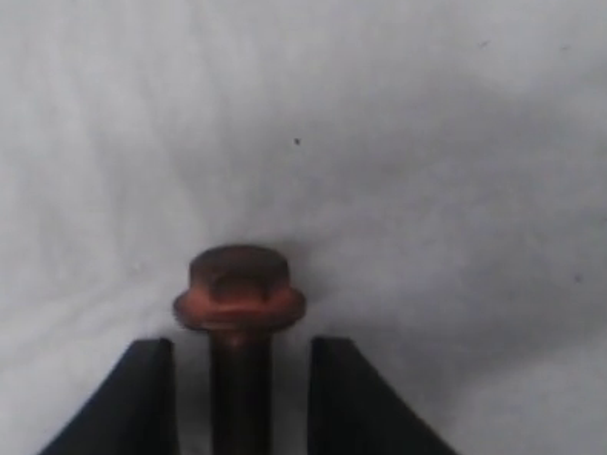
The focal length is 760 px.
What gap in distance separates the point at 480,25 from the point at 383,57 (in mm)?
16

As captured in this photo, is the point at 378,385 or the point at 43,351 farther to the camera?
the point at 43,351

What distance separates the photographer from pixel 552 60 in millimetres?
127

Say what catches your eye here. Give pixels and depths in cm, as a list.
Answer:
- bolt (240,292): 10.9 cm

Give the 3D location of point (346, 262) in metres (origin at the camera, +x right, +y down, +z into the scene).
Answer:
(0.007, 0.006, 0.129)

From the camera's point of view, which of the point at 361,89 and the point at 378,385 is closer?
the point at 378,385

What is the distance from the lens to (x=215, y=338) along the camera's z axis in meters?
0.114

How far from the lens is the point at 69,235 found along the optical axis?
0.123 m

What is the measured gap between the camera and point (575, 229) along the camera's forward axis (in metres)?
0.133

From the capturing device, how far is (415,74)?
125 mm

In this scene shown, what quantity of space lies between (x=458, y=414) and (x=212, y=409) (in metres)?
0.044

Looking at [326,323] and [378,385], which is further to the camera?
[326,323]

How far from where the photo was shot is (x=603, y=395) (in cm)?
13.9

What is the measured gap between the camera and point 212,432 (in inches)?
4.73

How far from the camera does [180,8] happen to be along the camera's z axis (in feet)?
0.389

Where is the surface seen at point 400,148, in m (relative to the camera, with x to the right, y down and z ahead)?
(0.016, -0.013, 0.127)

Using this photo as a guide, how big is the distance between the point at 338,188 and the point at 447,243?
0.82 inches
